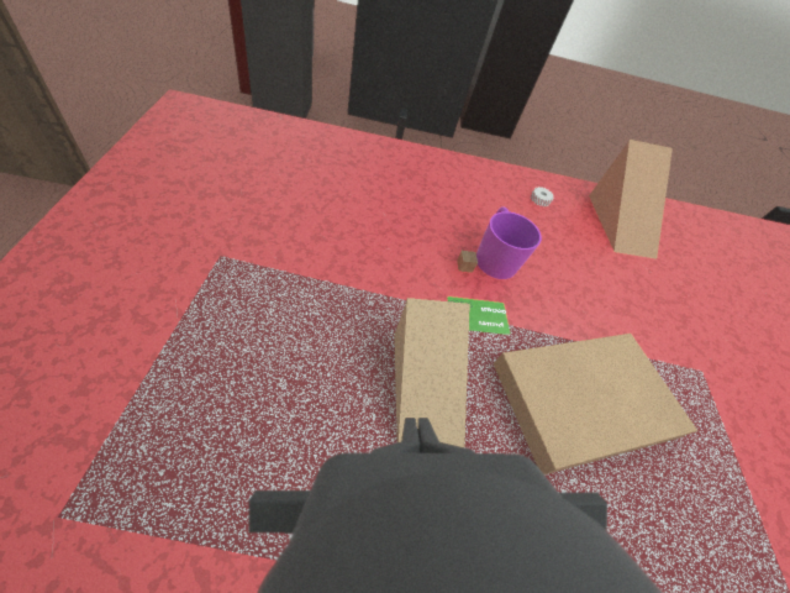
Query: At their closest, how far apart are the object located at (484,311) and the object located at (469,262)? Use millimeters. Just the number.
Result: 52
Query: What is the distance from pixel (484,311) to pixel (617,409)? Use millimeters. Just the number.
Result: 197
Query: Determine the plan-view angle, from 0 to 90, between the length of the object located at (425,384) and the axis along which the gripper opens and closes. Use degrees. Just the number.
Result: 88
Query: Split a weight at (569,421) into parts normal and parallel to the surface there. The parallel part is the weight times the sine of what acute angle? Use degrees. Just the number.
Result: 0
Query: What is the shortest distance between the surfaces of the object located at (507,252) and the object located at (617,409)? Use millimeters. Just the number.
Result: 130
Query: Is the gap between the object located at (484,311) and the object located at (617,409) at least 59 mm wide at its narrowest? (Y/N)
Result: N
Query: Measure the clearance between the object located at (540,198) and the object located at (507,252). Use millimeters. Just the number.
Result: 144
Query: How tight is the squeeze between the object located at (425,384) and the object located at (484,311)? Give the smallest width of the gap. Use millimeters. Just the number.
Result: 17
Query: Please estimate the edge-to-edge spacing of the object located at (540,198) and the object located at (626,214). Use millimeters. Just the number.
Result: 96
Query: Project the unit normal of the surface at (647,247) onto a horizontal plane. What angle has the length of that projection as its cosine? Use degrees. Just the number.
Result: 52
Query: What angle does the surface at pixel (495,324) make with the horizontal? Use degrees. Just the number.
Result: 0
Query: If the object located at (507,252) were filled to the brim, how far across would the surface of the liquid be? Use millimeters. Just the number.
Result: 73
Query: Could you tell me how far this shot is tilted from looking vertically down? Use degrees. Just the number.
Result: 38
